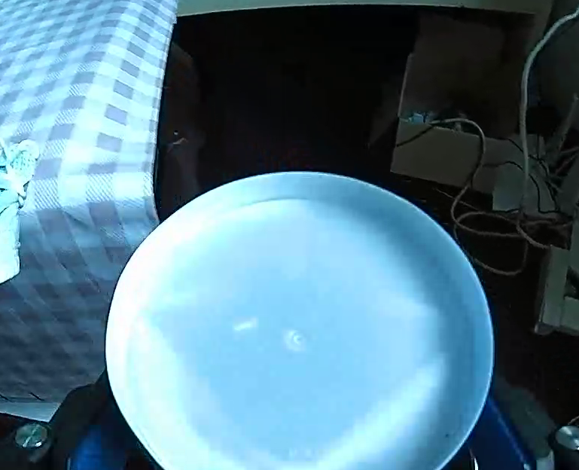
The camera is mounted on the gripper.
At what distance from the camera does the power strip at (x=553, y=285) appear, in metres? 0.610 m
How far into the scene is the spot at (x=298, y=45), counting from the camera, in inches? 42.5 in
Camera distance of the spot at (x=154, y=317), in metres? 0.090 m
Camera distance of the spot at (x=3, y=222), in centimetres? 14.6 cm
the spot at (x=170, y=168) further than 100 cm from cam No
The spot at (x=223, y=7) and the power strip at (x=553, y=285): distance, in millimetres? 706 mm
